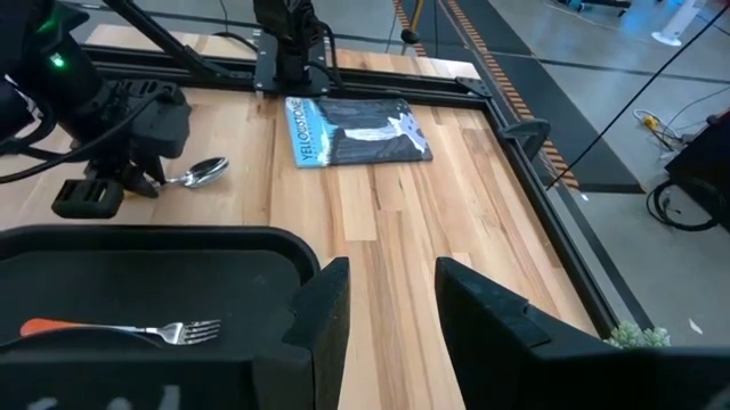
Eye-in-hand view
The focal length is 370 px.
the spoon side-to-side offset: 21.5 centimetres left
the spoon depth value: 48.1 centimetres
